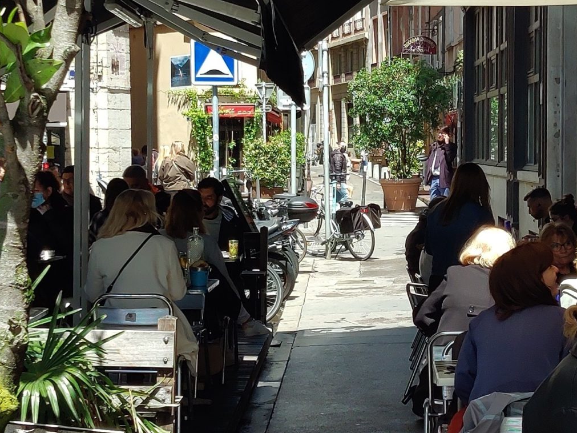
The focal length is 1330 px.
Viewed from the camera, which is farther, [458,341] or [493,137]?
[493,137]

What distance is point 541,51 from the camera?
16.4 metres

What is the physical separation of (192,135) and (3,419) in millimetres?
23249

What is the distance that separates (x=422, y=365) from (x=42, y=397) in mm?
3648

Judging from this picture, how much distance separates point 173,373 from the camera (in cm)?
552

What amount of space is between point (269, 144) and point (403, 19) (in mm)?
29143

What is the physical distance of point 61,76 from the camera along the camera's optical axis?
4200mm

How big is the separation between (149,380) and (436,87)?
29915mm

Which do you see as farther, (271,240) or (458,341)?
(271,240)

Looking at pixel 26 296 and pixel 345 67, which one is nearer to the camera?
pixel 26 296

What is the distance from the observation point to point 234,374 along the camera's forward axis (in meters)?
10.3

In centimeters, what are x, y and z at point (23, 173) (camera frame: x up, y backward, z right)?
(14, -441, -87)

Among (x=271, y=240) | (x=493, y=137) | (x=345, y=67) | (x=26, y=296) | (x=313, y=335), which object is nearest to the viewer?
(x=26, y=296)

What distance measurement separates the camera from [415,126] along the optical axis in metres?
35.7

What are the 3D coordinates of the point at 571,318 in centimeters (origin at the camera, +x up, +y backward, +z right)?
(-38, -492, 106)

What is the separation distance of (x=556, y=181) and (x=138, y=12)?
21.5 ft

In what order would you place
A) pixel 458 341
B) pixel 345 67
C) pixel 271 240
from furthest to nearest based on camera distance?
1. pixel 345 67
2. pixel 271 240
3. pixel 458 341

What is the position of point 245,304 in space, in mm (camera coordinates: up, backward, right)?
(-783, -11897, -379)

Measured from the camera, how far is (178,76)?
1621cm

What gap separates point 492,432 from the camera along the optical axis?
4865 millimetres

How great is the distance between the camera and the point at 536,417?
4006 mm

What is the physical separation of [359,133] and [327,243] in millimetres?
15001

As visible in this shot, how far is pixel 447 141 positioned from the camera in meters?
25.6
